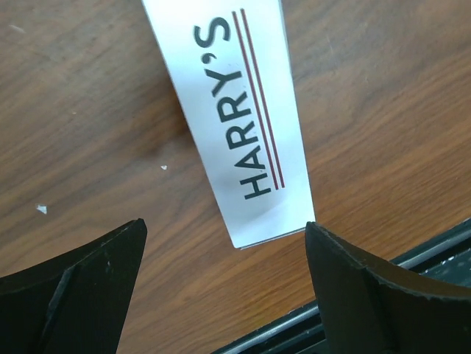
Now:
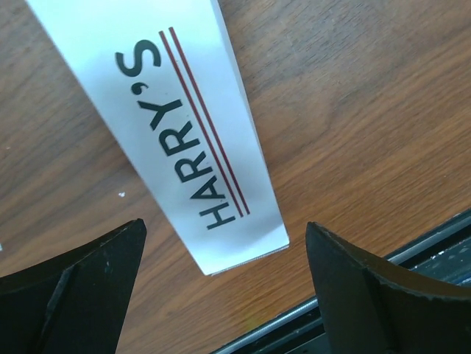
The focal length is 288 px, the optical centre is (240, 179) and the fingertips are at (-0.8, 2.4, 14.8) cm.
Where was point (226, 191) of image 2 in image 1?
[266, 162]
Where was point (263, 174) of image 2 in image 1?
[300, 149]
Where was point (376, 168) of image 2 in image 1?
[394, 164]
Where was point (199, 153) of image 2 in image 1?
[249, 123]
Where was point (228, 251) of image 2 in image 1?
[260, 225]
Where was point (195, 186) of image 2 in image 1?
[240, 154]
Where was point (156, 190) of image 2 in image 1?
[205, 155]
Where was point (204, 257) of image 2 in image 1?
[237, 229]
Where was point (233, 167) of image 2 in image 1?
[276, 139]
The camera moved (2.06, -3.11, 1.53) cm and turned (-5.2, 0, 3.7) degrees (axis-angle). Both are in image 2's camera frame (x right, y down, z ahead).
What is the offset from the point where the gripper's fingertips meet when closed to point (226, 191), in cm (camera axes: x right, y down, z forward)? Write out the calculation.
Match in image 1: (266, 162)
Lens distortion: small
Corrected for the turn = (266, 162) rotated by (5.2, 0, -3.7) degrees = (264, 134)
Parallax in y = 134 - 191 = -57 px
Pixels from centre = 134 - 179 = -45 px
Depth = (focal length · move down - pixels from centre · move ahead) / parallax = (288 · (-3.11) - (-45) · 1.53) / (-57) = (-895.68 - (-68.85)) / (-57) = -826.83 / (-57) = 14.5 cm
Right of the camera = (x - centre x) · depth / focal length = (226 - 240) · 14.5 / 288 = -0.7 cm
Down from the camera = (y - centre y) · depth / focal length = (191 - 179) · 14.5 / 288 = 0.6 cm
Offset = (right, down, depth) - fingertips = (-0.7, 0.6, 14.5) - (-0.8, 2.4, 14.8) = (0.1, -1.8, -0.3) cm
If I closed now, would that point be between the fingertips? maybe
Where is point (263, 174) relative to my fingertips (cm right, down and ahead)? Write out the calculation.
Match in image 1: (300, 149)
Lens distortion: small
Corrected for the turn = (300, 149) rotated by (5.2, 0, -3.7) degrees = (298, 118)
Parallax in y = 118 - 174 = -56 px
Pixels from centre = 118 - 179 = -61 px
Depth = (focal length · move down - pixels from centre · move ahead) / parallax = (288 · (-3.11) - (-61) · 1.53) / (-56) = (-895.68 - (-93.33)) / (-56) = -802.35 / (-56) = 14.3 cm
Right of the camera = (x - centre x) · depth / focal length = (263 - 240) · 14.3 / 288 = 1.1 cm
Down from the camera = (y - centre y) · depth / focal length = (174 - 179) · 14.3 / 288 = -0.2 cm
Offset = (right, down, depth) - fingertips = (1.1, -0.2, 14.3) - (-0.8, 2.4, 14.8) = (1.9, -2.6, -0.5) cm
If I closed now, would that point be between the fingertips? no
